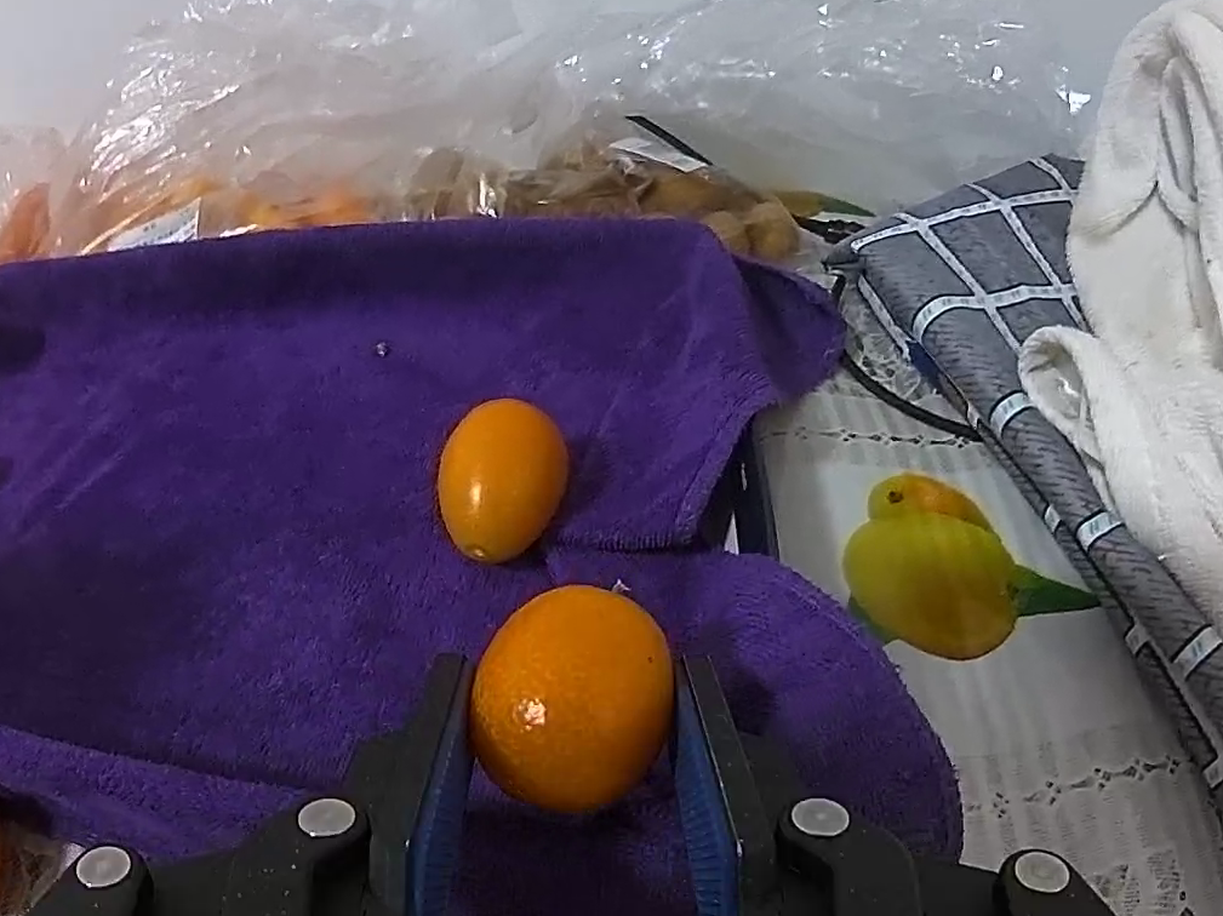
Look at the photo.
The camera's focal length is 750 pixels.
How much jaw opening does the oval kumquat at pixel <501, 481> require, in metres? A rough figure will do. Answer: Approximately 0.03 m
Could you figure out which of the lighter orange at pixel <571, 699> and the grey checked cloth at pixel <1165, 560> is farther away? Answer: The grey checked cloth
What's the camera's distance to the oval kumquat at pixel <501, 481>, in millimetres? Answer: Approximately 171 mm
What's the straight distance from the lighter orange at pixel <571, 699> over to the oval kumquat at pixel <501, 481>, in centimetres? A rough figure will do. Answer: Approximately 8 cm
